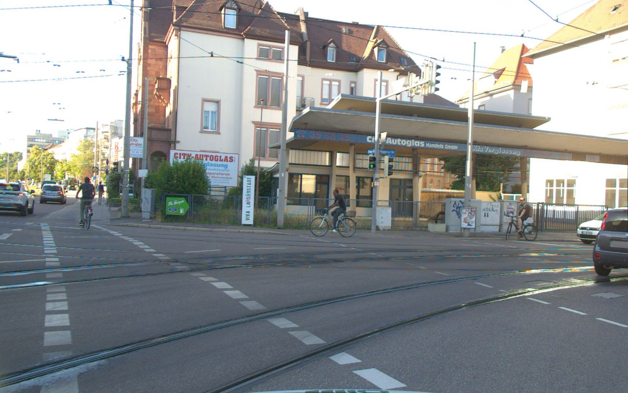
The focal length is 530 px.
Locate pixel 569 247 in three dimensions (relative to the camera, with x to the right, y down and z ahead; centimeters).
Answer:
(869, 178, 1832)

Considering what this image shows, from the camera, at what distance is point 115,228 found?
65.0ft

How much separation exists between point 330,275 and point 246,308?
3.05 m

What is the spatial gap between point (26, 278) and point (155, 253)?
13.0ft

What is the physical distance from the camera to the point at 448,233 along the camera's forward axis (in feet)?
77.8

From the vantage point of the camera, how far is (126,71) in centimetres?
2630

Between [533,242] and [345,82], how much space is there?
33450 mm

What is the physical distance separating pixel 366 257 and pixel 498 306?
551 cm

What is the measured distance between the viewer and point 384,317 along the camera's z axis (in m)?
6.73

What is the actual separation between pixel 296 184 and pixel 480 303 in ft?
99.8

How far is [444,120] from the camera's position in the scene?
2454 cm

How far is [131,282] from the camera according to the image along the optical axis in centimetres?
844

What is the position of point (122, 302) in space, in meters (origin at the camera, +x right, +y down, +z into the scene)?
(-2.54, 1.34, 6.82)

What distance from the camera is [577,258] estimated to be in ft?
48.2

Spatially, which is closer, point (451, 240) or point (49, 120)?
point (451, 240)

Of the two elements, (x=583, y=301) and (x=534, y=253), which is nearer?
(x=583, y=301)

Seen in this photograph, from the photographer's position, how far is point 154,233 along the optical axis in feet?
58.3

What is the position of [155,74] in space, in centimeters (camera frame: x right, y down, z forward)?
(-1381, -957, 4470)

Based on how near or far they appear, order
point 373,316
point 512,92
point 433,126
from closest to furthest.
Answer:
1. point 373,316
2. point 433,126
3. point 512,92

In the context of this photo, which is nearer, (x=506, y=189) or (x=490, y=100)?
(x=506, y=189)

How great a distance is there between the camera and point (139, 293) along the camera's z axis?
7.45 meters

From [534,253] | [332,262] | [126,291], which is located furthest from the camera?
[534,253]

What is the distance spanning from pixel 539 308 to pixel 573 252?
1001cm
